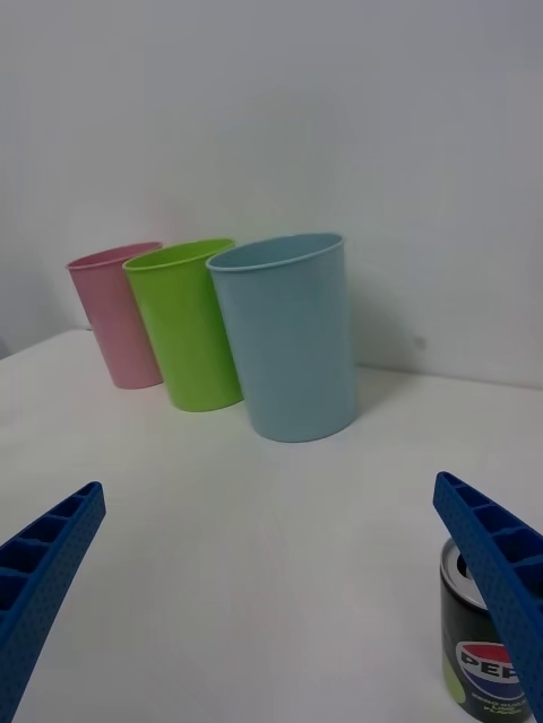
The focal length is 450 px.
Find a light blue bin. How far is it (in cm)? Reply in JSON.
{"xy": [285, 318], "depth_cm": 47.9}
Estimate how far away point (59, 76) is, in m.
0.822
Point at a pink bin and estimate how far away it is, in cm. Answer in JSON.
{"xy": [102, 287], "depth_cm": 69.9}
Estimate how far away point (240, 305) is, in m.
0.486
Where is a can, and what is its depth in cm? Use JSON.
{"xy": [475, 667], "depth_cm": 23.6}
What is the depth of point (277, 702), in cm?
28.4
